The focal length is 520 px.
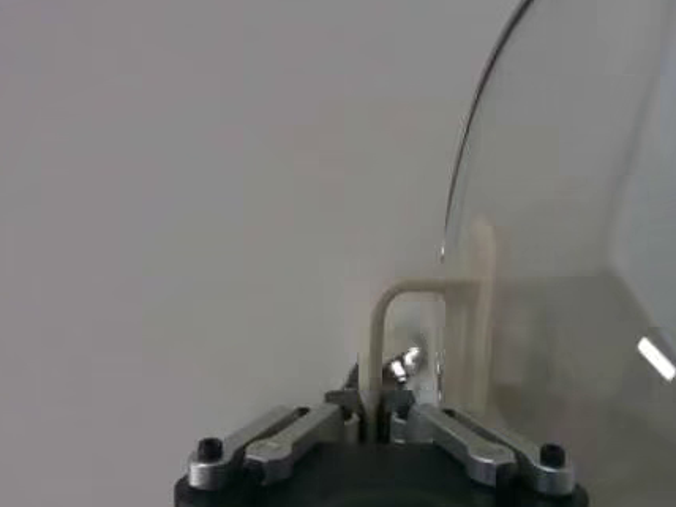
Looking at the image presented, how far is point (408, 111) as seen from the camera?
535mm

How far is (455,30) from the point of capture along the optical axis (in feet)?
1.611

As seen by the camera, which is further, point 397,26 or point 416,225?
point 416,225

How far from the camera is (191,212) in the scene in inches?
24.38

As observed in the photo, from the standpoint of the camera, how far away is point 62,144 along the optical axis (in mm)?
580

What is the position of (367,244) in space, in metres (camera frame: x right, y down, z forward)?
(0.036, -0.011, 0.627)

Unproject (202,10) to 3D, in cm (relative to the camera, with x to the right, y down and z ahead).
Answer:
(-12.8, -23.0, 49.9)

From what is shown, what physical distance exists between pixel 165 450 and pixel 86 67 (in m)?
0.546

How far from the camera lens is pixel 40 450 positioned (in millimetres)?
804

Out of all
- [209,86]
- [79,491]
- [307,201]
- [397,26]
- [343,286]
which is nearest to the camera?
[397,26]

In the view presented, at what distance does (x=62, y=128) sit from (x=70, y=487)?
1.932 ft

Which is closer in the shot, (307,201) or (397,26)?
(397,26)

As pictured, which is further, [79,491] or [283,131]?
[79,491]

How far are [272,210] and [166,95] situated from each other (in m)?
0.167

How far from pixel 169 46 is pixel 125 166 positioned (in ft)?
0.482

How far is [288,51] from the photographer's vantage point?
512mm

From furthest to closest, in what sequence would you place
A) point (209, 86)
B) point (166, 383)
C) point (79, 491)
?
point (79, 491)
point (166, 383)
point (209, 86)

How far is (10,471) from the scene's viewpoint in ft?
2.696

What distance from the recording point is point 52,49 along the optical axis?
0.535 metres

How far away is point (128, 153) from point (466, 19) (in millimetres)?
380

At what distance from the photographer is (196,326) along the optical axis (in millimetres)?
713

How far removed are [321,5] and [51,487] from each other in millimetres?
829

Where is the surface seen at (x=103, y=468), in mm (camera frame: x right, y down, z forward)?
(-369, 338, 811)
